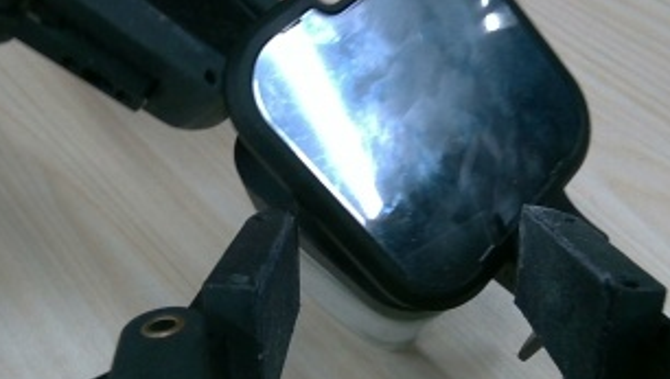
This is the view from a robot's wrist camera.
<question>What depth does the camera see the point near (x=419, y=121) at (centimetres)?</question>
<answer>10.4</answer>
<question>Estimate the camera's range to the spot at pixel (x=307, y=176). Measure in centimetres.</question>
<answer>9.8</answer>
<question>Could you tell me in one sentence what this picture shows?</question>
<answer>A close-up, seen from a gripper with two dark jaws, of a black-framed object with a shiny, rounded-corner face, above a pale wood-grain surface.</answer>
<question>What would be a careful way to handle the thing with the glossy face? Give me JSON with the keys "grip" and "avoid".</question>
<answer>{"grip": "hold it gently by its black outer edges", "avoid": "pressing on or scraping the shiny face, which could smudge or scratch"}</answer>
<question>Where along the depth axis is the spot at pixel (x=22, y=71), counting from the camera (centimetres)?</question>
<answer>24.5</answer>
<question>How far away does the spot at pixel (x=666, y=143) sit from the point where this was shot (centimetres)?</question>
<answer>22.2</answer>
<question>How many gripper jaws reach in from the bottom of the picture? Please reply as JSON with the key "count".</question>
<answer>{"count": 2}</answer>
